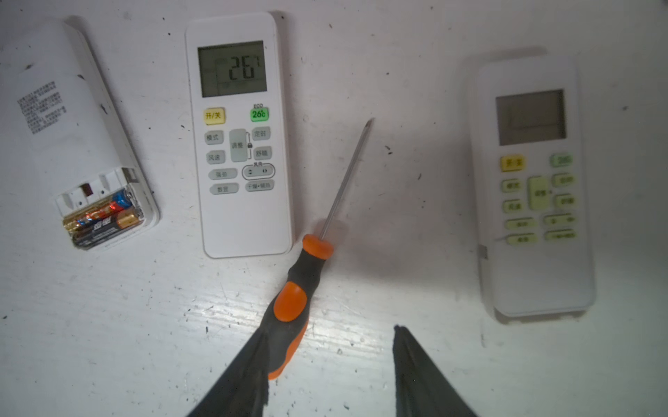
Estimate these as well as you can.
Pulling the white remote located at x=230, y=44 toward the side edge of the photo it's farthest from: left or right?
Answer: Right
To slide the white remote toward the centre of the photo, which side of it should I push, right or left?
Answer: Left
